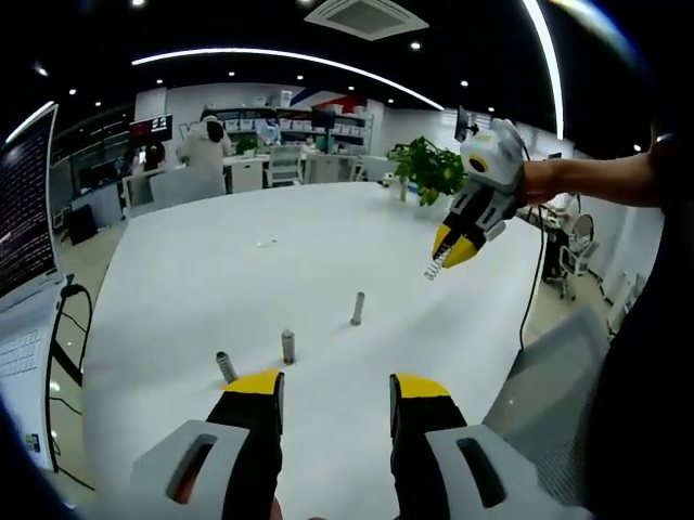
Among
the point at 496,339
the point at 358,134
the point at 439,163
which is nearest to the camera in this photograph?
the point at 496,339

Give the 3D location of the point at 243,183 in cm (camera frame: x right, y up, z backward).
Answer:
(-124.5, 111.1, -258.8)

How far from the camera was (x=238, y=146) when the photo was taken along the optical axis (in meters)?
3.040

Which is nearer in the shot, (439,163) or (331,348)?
(331,348)

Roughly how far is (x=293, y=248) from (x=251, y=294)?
0.630ft

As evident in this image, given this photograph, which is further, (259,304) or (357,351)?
(259,304)

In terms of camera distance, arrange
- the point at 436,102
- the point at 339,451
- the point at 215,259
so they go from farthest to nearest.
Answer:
the point at 436,102, the point at 215,259, the point at 339,451

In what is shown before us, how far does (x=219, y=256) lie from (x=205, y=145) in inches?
81.57

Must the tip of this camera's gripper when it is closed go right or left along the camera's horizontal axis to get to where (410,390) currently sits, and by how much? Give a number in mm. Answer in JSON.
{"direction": "right", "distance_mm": 26}

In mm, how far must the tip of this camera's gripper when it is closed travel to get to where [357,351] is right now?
206

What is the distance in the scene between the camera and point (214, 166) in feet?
3.568

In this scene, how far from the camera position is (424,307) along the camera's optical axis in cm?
40.9

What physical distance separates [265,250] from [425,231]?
0.539 m

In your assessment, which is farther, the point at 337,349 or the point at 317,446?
the point at 337,349

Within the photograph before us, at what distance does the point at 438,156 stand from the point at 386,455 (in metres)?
0.901

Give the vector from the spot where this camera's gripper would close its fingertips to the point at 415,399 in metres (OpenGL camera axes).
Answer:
(0.026, 0.007, 0.038)

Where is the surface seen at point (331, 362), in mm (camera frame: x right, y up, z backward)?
(-13, -124, -292)

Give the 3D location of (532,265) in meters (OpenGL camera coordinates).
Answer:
(0.733, 0.018, -0.647)

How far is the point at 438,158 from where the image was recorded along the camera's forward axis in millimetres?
734

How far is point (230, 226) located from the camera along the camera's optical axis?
2.108ft

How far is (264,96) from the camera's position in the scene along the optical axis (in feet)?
13.719

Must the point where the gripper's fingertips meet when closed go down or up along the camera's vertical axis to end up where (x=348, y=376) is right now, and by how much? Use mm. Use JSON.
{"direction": "down", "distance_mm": 79}

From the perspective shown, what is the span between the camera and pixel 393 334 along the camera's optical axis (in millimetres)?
345

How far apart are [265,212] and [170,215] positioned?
426 mm

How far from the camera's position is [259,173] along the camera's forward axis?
2623 millimetres

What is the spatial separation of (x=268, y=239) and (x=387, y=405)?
1.605 feet

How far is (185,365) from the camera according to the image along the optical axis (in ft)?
0.800
